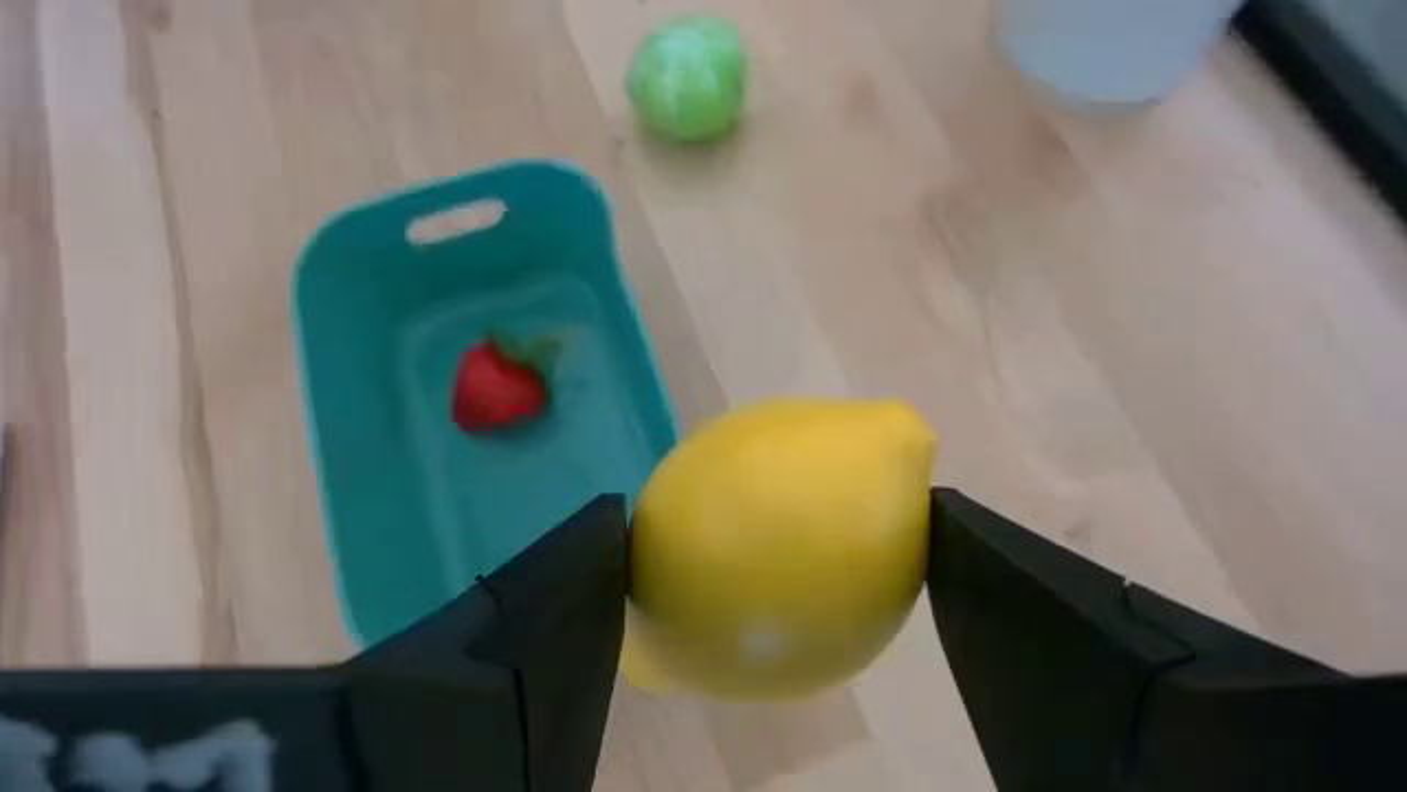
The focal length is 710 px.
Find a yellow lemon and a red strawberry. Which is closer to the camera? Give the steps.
Yellow lemon: at (779, 537), depth ≈ 9.0 cm
Red strawberry: at (500, 386), depth ≈ 24.4 cm
Compare the depths: 9.0 < 24.4
Answer: yellow lemon
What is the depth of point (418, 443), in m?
0.263
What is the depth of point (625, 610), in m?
0.096
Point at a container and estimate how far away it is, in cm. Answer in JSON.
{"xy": [1111, 51], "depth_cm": 29.9}
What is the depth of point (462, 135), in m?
0.315
